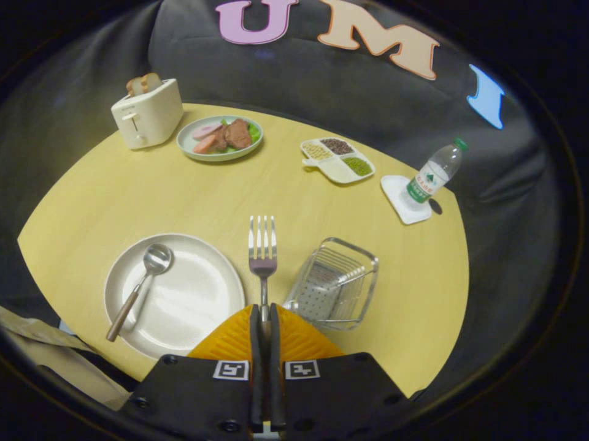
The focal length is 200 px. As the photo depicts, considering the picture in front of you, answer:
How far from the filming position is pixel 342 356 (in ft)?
0.214

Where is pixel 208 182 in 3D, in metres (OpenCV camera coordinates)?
(-0.162, -0.085, 0.355)

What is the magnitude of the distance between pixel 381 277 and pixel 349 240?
0.315 feet

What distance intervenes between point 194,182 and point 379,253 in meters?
0.379

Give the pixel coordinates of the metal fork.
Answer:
[262,254]

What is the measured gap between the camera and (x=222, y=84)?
52.2cm

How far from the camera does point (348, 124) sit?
555 millimetres

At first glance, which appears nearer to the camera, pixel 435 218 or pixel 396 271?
pixel 396 271

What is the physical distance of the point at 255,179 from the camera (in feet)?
1.243

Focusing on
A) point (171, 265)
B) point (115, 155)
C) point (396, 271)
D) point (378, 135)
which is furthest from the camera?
point (378, 135)

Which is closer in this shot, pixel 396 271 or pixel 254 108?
pixel 396 271

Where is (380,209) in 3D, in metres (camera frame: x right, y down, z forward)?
(0.181, -0.027, 0.395)

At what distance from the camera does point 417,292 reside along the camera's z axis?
30.6 centimetres

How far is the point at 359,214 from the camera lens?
0.376 m

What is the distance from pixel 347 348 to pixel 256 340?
234 millimetres

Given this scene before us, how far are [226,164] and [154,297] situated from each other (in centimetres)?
32.1

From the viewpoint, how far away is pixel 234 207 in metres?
0.335

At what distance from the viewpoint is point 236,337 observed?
0.087 metres
